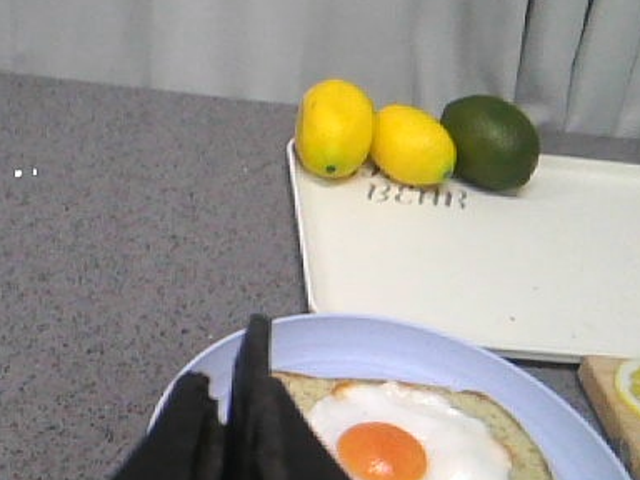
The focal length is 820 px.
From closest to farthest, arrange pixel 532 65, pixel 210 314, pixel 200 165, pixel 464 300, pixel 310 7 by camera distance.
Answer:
pixel 210 314 < pixel 464 300 < pixel 200 165 < pixel 310 7 < pixel 532 65

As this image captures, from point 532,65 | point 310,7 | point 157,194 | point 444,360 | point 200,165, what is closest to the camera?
point 444,360

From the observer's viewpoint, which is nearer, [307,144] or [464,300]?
[464,300]

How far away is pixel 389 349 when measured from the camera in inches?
18.06

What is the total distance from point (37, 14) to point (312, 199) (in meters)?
0.301

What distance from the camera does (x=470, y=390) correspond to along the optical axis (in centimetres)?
43.5

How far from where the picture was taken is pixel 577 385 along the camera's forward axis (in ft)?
1.615

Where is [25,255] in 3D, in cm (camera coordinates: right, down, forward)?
(-18.6, 1.0, 50.3)

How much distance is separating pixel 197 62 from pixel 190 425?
67.1cm

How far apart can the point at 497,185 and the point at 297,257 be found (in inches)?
7.80

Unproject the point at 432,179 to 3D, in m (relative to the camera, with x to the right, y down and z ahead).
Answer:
(0.086, -0.047, 0.645)

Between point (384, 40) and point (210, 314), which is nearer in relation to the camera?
point (210, 314)

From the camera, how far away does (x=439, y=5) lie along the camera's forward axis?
735 millimetres

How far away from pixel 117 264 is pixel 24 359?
0.103 metres

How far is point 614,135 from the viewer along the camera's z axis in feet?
2.711

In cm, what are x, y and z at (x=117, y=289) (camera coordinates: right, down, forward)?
(-12.4, 3.0, 49.2)

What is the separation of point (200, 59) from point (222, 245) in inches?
10.12

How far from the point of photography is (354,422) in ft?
1.272

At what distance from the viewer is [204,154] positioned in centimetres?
65.7

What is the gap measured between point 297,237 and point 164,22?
0.265 meters

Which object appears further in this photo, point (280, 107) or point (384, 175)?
point (280, 107)

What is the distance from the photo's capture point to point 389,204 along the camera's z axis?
0.636m

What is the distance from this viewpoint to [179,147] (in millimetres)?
661
